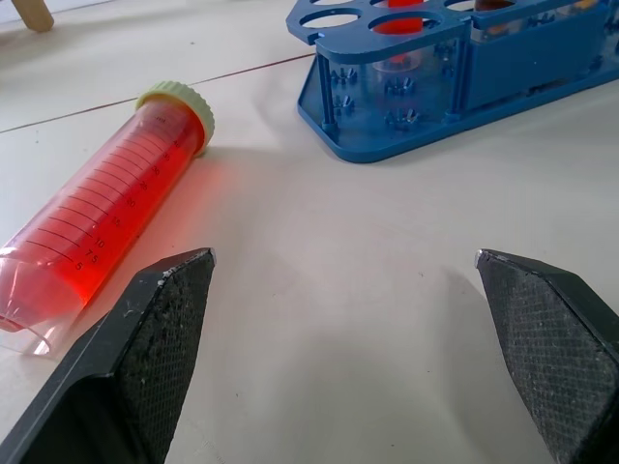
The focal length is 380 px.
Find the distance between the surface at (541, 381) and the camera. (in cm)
7.3
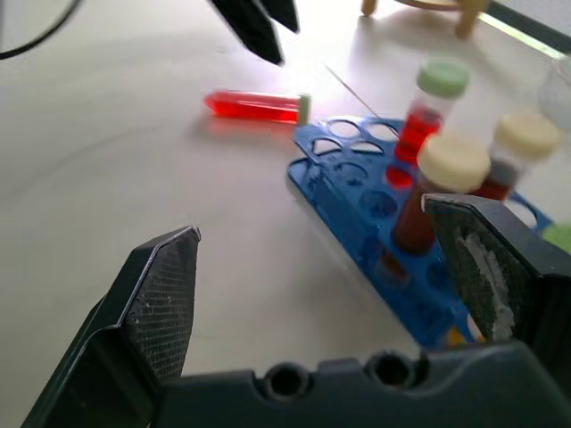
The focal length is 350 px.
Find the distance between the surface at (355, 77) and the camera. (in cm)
47.5
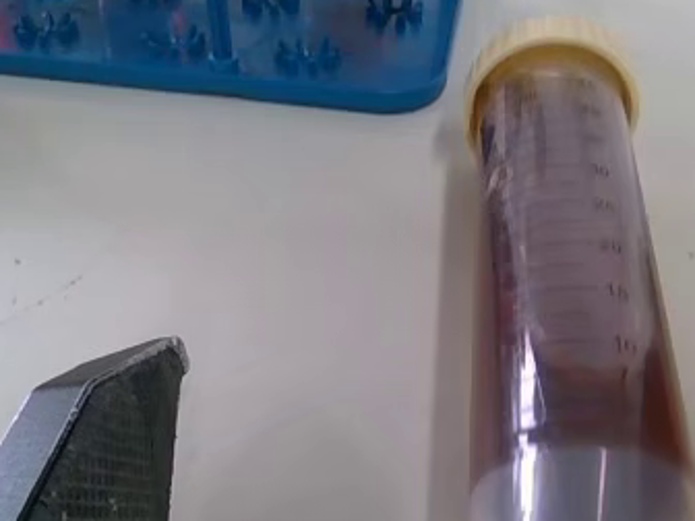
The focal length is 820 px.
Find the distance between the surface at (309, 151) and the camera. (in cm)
18.2
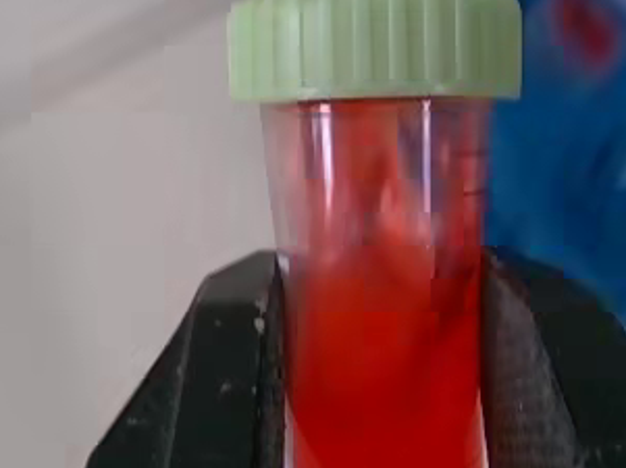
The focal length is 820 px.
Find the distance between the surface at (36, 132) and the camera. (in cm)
17.1
